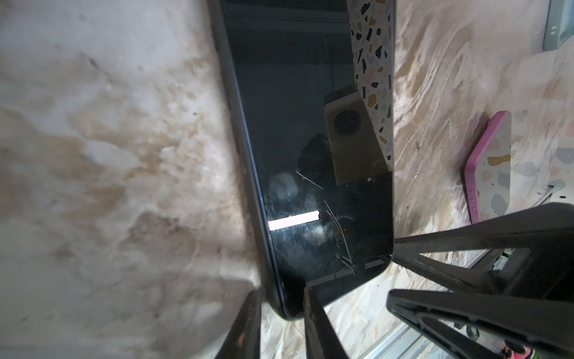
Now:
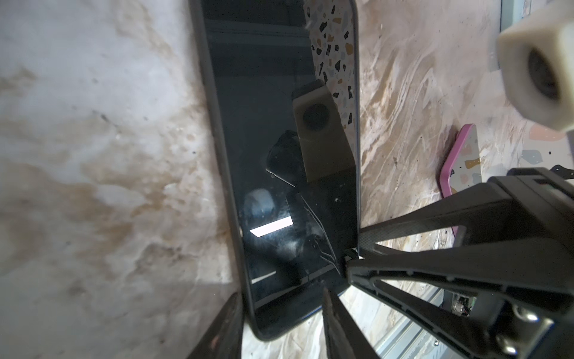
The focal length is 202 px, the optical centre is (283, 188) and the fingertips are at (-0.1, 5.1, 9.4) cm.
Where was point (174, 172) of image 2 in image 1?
[172, 133]
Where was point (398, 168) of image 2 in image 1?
[420, 154]
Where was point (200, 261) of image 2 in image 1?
[199, 234]
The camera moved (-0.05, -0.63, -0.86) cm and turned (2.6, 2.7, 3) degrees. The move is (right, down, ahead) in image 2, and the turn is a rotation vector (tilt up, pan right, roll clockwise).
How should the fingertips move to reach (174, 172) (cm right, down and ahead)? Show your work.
Match in image 1: (172, 133)
Lens distortion: small
With the camera's turn undone = (172, 133) rotated by (-2.6, -2.7, -3) degrees = (158, 148)
Shift in y = 148 - 172 = -24 px
Pixels from centre = 148 - 188 = -40 px
Depth = (focal length * move down - pixels from centre * move ahead) / shift = (202 * (-0.63) - (-40) * (-0.86)) / (-24) = (-127.26 - 34.4) / (-24) = -161.66 / (-24) = 6.7 cm
Right of the camera = (x - centre x) * depth / focal length = (174 - 283) * 6.7 / 202 = -3.6 cm
Down from the camera = (y - centre y) * depth / focal length = (172 - 188) * 6.7 / 202 = -0.5 cm
Offset = (right, down, depth) - fingertips = (-3.6, -0.5, 6.7) - (-0.1, 5.1, 9.4) = (-3.5, -5.6, -2.7) cm
If I closed now, would that point be between the fingertips? no
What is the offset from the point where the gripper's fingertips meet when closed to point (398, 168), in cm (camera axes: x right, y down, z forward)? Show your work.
Match in image 1: (420, 154)
Lens distortion: small
With the camera's turn undone = (420, 154) rotated by (-2.6, -2.7, -3) degrees = (404, 158)
Shift in y = 158 - 168 = -10 px
Pixels from centre = 158 - 188 = -30 px
Depth = (focal length * move down - pixels from centre * move ahead) / shift = (202 * (-0.63) - (-30) * (-0.86)) / (-10) = (-127.26 - 25.8) / (-10) = -153.06 / (-10) = 15.3 cm
Right of the camera = (x - centre x) * depth / focal length = (398 - 283) * 15.3 / 202 = 8.7 cm
Down from the camera = (y - centre y) * depth / focal length = (168 - 188) * 15.3 / 202 = -1.5 cm
Offset = (right, down, depth) - fingertips = (8.7, -1.5, 15.3) - (-0.1, 5.1, 9.4) = (8.8, -6.6, 5.9) cm
If I closed now, would that point be between the fingertips? no
